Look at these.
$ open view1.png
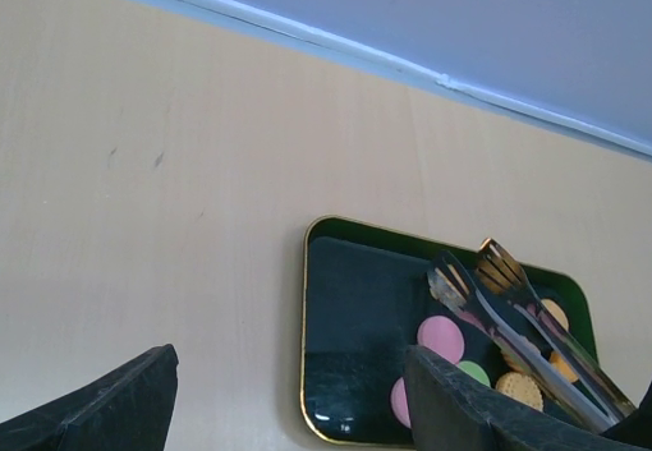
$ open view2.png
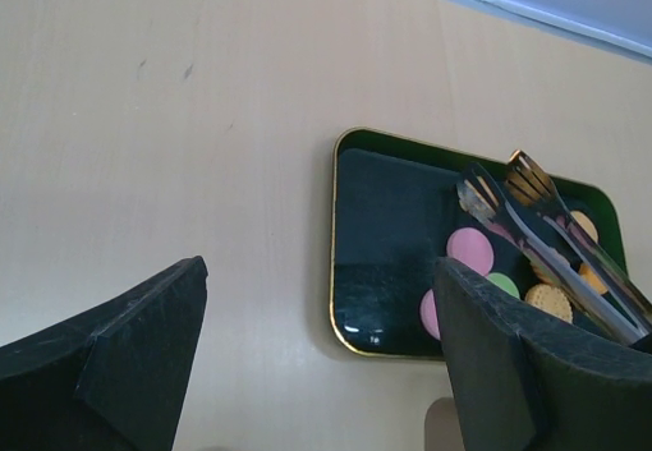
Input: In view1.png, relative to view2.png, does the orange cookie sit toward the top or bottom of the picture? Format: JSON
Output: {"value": "bottom"}
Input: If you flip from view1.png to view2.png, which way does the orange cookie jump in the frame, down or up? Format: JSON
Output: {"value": "up"}
